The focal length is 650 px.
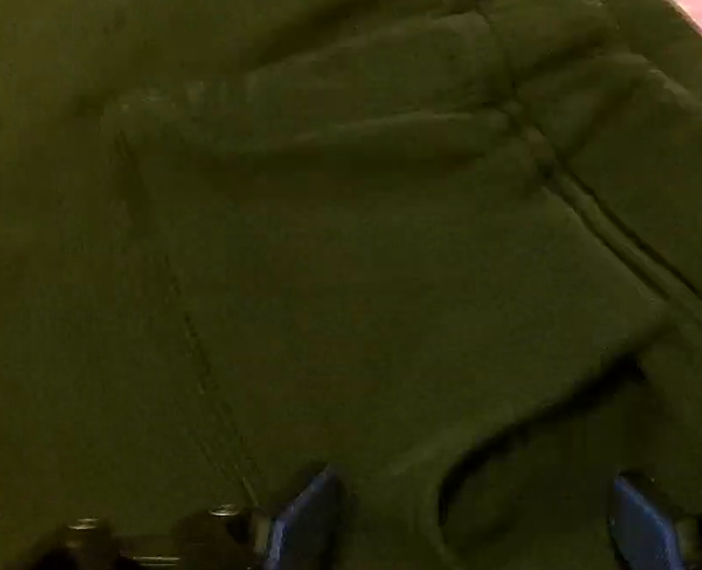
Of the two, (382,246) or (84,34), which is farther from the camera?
(84,34)

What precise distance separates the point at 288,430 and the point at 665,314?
3.64 inches

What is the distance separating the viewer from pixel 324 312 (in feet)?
0.525

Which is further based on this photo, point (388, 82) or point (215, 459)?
point (388, 82)

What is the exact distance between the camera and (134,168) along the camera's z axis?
0.181 m

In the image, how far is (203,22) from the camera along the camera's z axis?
21.8cm

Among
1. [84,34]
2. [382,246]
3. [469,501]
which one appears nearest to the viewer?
[469,501]

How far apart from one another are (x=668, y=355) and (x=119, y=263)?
5.63 inches

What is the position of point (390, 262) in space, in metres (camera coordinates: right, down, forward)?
(0.010, -0.006, 0.163)

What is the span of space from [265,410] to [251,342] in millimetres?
18

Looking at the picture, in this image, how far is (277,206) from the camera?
0.565 ft

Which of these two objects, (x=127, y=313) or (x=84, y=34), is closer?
(x=127, y=313)

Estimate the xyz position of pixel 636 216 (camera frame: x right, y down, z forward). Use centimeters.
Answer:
(7.3, -1.9, 15.7)

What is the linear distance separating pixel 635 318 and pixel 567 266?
22 millimetres

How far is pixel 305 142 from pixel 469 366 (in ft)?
0.249

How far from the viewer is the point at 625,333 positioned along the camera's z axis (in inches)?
5.58

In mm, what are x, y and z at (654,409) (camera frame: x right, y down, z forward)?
(69, 28, 135)

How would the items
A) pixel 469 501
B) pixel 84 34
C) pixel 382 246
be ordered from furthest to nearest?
pixel 84 34, pixel 382 246, pixel 469 501

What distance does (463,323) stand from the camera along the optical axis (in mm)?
153

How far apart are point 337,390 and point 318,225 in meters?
0.044

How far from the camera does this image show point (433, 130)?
6.87 inches

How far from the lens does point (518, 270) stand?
0.156 meters

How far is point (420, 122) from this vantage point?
175 mm
